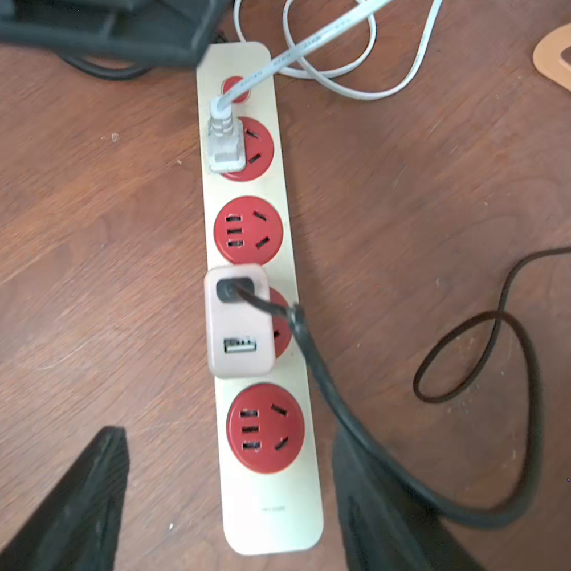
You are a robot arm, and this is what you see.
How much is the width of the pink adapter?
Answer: 2.6 cm.
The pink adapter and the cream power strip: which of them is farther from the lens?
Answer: The cream power strip.
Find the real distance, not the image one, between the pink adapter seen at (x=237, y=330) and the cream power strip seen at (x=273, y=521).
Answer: 9.1 cm.
